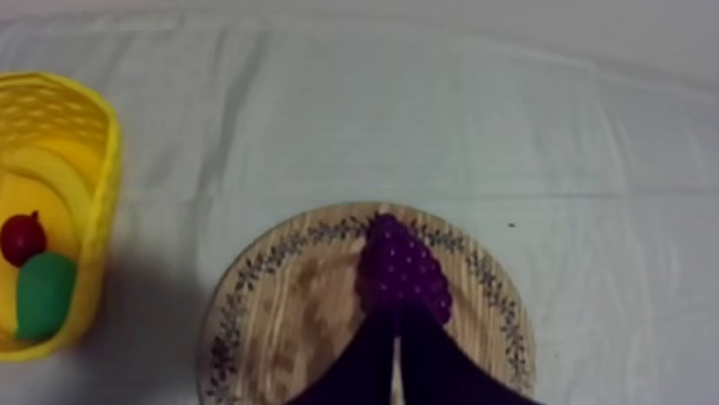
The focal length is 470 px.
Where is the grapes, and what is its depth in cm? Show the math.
Position in the image: (400, 269)
Edges: (360, 259), (446, 276)
Span in pixels = sqrt((446 - 360)**2 + (276 - 259)**2) = 88 px
Physical span ~ 9.0 cm
Depth = focal length * physical span / span in pixels = 470 * 9.0 / 88 = 48.1 cm
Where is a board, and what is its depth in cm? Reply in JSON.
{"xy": [273, 326], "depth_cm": 42.8}
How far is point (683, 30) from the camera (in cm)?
62.5
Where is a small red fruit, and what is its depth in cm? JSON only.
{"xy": [22, 236], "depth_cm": 34.2}
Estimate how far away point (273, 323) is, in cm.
42.9
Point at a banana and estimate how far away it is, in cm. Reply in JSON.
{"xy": [39, 176], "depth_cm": 37.7}
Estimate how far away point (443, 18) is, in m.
0.583
